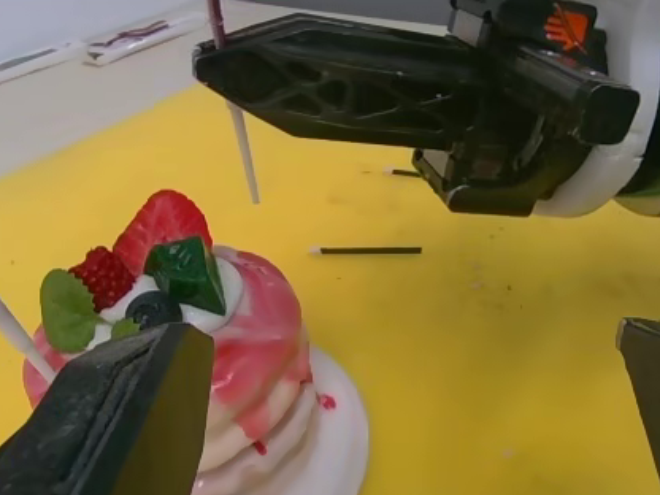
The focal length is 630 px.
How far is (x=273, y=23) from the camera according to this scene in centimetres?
16.1

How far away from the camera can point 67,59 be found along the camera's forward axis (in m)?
0.689

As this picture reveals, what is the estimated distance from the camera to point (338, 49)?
159 mm

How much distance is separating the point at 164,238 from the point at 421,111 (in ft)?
0.267

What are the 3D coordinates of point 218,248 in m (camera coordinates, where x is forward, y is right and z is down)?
(0.197, -0.035, 0.001)

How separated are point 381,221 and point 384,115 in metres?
0.169

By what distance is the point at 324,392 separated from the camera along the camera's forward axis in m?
0.217

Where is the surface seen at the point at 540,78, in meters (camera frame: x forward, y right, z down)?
(0.141, 0.047, -0.038)

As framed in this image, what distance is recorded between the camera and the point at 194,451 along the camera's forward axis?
0.091 m

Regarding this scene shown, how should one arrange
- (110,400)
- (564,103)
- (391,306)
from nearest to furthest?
(110,400) < (564,103) < (391,306)

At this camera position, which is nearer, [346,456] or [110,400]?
[110,400]

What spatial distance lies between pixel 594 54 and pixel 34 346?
17.1 cm

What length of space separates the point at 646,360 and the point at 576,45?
0.095 meters

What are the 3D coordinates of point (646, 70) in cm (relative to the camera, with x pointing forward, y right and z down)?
(15.9, 8.1, -4.5)

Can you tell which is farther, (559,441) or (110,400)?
(559,441)

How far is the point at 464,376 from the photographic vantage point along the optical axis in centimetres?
23.8

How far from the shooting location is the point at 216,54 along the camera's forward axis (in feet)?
0.509

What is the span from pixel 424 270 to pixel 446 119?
13.6 cm

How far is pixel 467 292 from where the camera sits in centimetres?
27.8

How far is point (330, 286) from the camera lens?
0.289 meters

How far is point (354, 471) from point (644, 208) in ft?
0.415

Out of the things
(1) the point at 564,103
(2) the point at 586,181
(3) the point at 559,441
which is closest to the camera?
(1) the point at 564,103
